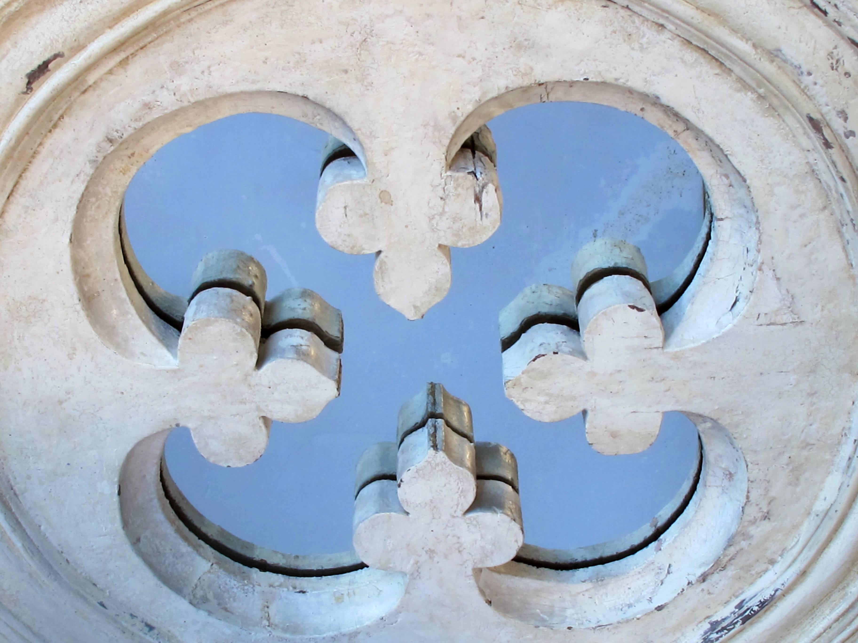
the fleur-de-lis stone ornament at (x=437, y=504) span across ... 0.21 m.
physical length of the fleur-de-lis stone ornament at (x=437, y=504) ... 0.30 m.
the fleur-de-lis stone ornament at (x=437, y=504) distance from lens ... 2.15 m.
